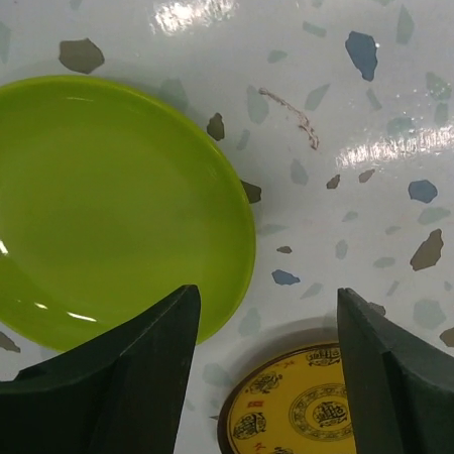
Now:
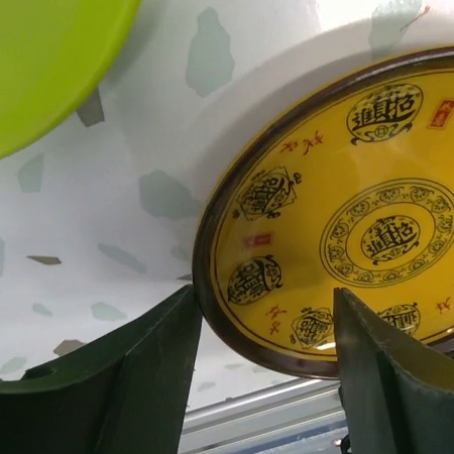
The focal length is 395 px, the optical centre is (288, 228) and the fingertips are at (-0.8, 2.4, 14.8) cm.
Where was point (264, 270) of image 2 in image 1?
[256, 420]
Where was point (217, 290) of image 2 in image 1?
[231, 429]
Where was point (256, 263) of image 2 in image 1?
[252, 416]
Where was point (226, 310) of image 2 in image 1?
[230, 441]
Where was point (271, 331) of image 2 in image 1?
out of view
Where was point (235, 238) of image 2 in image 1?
[244, 401]
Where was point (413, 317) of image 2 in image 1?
out of view
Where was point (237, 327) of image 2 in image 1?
[235, 453]
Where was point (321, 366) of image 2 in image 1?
out of view
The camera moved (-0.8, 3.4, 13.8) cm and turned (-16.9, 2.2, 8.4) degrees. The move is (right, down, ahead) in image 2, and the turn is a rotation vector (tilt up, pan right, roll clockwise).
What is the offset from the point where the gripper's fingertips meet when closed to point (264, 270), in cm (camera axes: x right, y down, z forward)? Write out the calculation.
Same point in image 1: (256, 420)
Lens distortion: small, but there's too little parallax to triangulate reliably
Depth ≈ 14.6 cm
Right of the camera = (x - centre x) · depth / focal length = (264 - 288) · 14.6 / 395 = -0.9 cm
Down from the camera = (y - centre y) · depth / focal length = (270 - 228) · 14.6 / 395 = 1.6 cm
Offset = (right, down, depth) - fingertips = (-0.9, 1.6, 14.6) - (-0.8, 2.4, 14.8) = (-0.1, -0.8, -0.2) cm
Between the fingers? maybe
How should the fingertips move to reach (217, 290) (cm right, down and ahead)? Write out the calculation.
Same point in image 1: (231, 429)
Lens distortion: small
With the camera's turn undone = (231, 429) rotated by (16.9, -2.2, -8.4) degrees = (241, 305)
Disparity in x = 241 - 217 = 24 px
Pixels from centre = 241 - 288 = -47 px
Depth = (focal length · move right - pixels from centre · move ahead) / disparity = (395 · (-0.8) - (-47) · 13.8) / 24 = (-316 - (-648.6)) / 24 = 332.6 / 24 = 13.9 cm
Right of the camera = (x - centre x) · depth / focal length = (217 - 288) · 13.9 / 395 = -2.5 cm
Down from the camera = (y - centre y) · depth / focal length = (290 - 228) · 13.9 / 395 = 2.2 cm
Offset = (right, down, depth) - fingertips = (-2.5, 2.2, 13.9) - (-0.8, 2.4, 14.8) = (-1.7, -0.2, -0.9) cm
Between the fingers? yes
